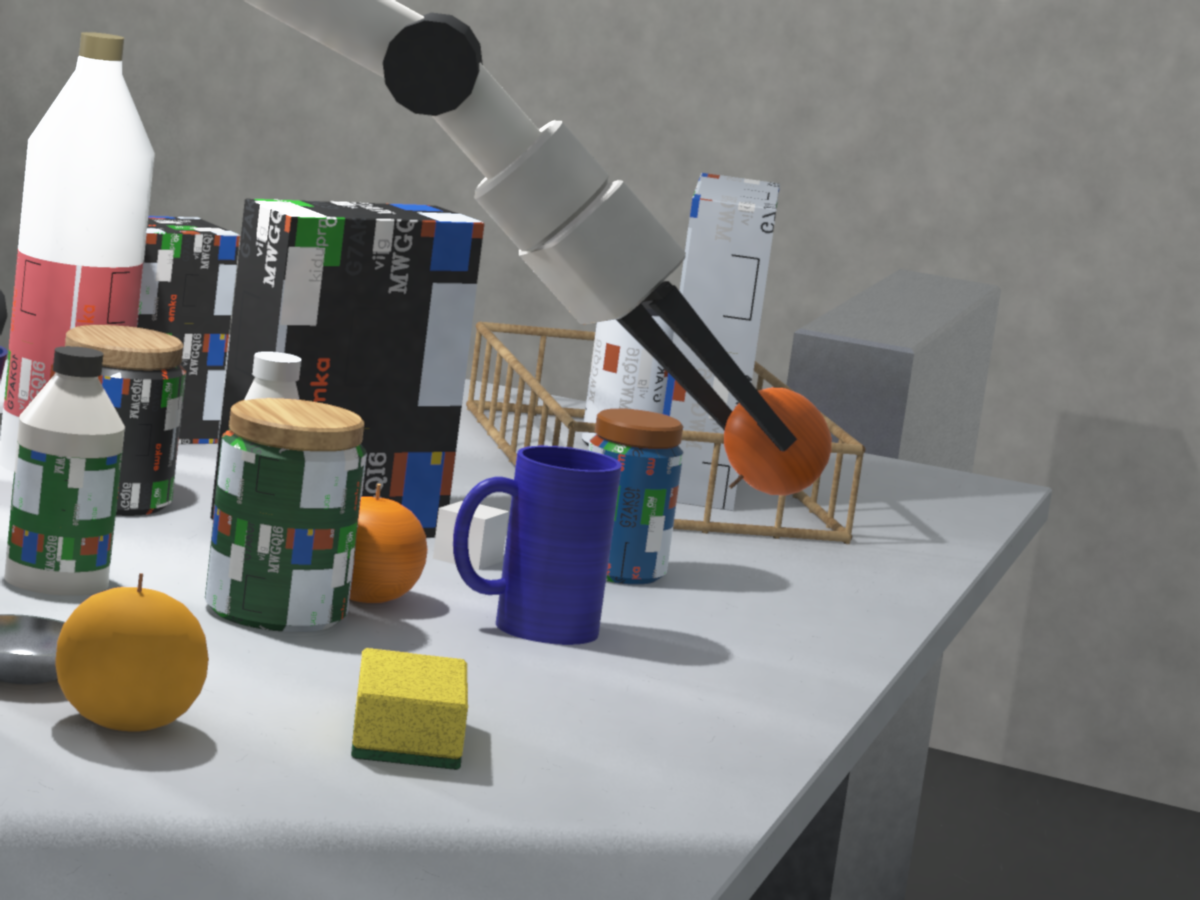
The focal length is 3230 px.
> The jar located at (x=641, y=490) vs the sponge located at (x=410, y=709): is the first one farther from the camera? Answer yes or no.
Yes
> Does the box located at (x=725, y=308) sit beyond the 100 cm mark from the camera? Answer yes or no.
Yes
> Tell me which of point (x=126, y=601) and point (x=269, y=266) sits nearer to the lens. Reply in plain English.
point (x=126, y=601)
